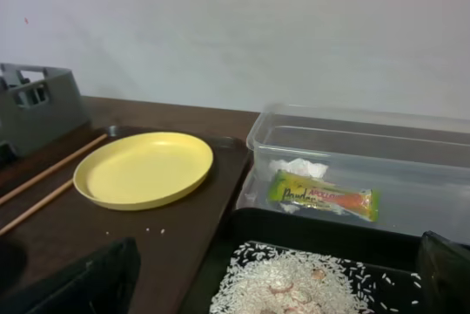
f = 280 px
* **the yellow plate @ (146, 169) horizontal side vs hand:** left
* **TCP approach offset of the black tray @ (382, 249):** 14.3 cm
* **the black tray @ (382, 249) left-right offset from the jaws:** right by 10.7 cm
